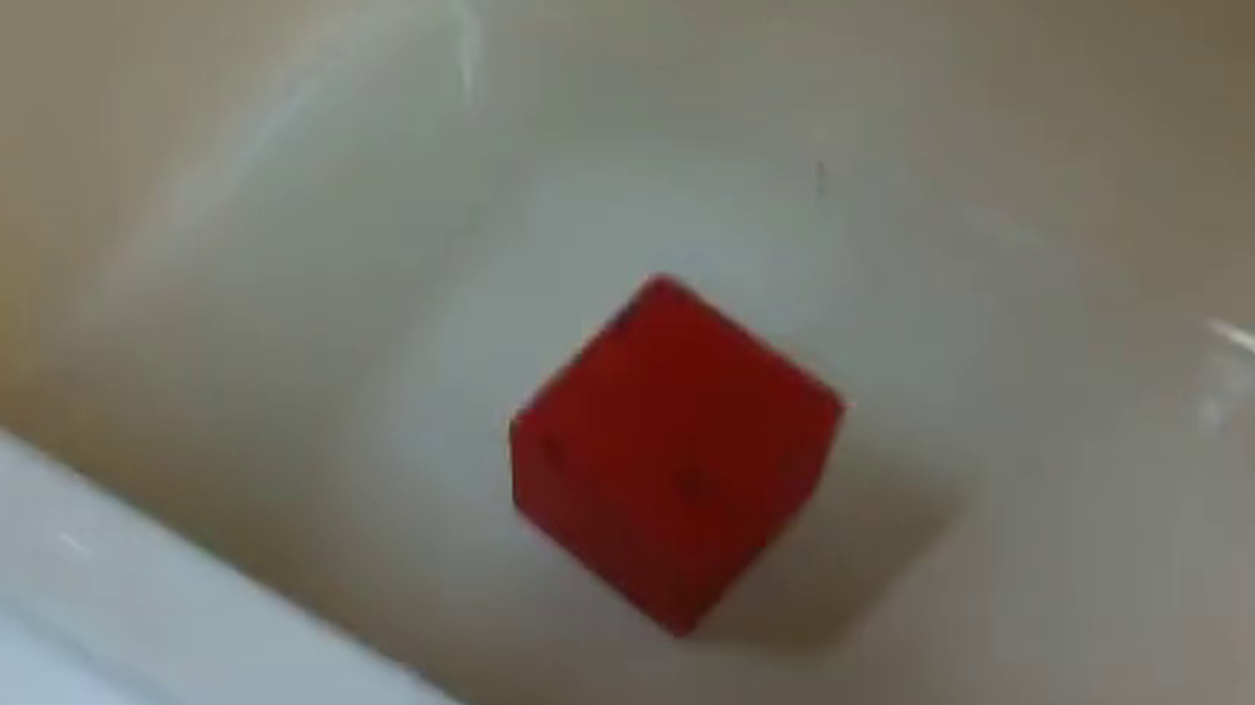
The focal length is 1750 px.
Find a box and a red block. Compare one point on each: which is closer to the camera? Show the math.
Box: pixel (142, 608), depth: about 25.5 cm
Red block: pixel (677, 450), depth: about 35.5 cm
Compare the depths: 25.5 < 35.5
Closer to the camera: box
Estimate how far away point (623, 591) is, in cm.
39.2
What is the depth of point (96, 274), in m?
0.432
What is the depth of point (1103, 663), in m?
0.390
